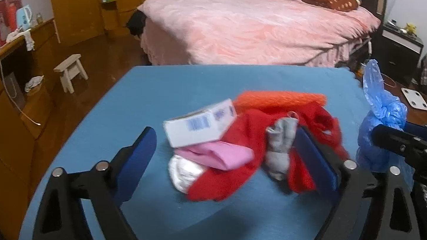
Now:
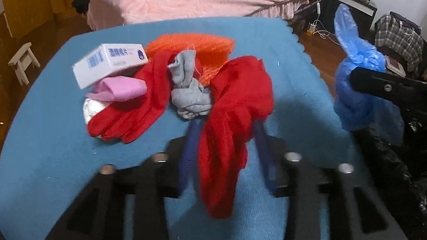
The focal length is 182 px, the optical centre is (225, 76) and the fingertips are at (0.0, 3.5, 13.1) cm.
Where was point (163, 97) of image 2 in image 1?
[258, 158]
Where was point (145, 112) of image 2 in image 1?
[240, 173]
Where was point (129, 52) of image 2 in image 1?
[225, 111]
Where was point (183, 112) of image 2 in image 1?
[276, 174]
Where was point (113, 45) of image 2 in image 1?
[214, 107]
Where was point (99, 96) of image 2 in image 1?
[199, 160]
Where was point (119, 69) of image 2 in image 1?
[221, 134]
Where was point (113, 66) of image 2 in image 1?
[218, 132]
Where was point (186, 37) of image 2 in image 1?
[277, 95]
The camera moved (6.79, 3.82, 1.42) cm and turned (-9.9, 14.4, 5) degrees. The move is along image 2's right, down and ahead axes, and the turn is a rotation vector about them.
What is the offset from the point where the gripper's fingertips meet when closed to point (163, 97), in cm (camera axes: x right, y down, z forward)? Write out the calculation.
Same point in image 1: (258, 158)
Lens distortion: too large to triangulate
Depth by eye ≈ 21.0 cm
Right of the camera ≈ -7.5 cm
Down from the camera ≈ 2.5 cm
From the fingertips = (right, down, depth) − fingertips = (-7.5, 2.5, 21.0) − (0.0, 3.5, 13.1) = (-7.5, -1.0, 7.9) cm
Is that point where the fingertips would close? no
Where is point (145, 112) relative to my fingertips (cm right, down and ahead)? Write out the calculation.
Same point in image 1: (240, 173)
Lens distortion: too large to triangulate
Depth by eye ≈ 19.5 cm
Right of the camera ≈ -9.4 cm
Down from the camera ≈ 4.2 cm
From the fingertips = (right, down, depth) − fingertips = (-9.4, 4.2, 19.5) − (0.0, 3.5, 13.1) = (-9.4, 0.7, 6.4) cm
Is that point where the fingertips would close? no
